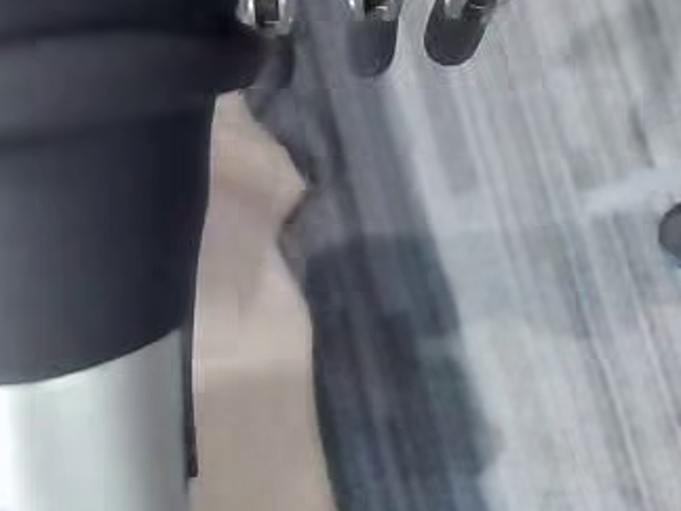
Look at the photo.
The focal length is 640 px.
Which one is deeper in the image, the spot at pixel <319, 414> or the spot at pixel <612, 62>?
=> the spot at pixel <319, 414>
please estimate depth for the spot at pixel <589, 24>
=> 59.8 cm
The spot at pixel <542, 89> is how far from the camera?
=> 61.5 cm
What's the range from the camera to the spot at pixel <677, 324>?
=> 57.8 cm
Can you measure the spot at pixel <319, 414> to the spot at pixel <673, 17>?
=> 50.7 cm
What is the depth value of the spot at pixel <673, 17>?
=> 57.3 cm
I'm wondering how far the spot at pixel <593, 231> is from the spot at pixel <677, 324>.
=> 10.3 cm
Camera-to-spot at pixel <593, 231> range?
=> 60.4 cm
